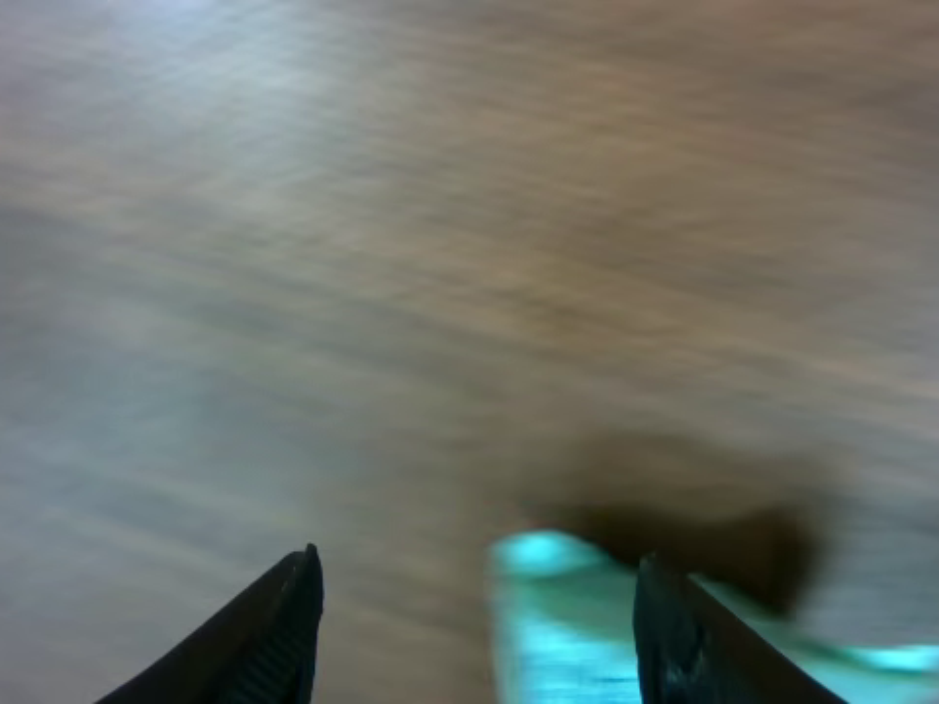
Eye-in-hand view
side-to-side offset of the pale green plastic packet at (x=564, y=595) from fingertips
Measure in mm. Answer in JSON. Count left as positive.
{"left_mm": -19}

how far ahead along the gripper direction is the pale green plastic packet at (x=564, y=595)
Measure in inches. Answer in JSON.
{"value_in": 1.2}

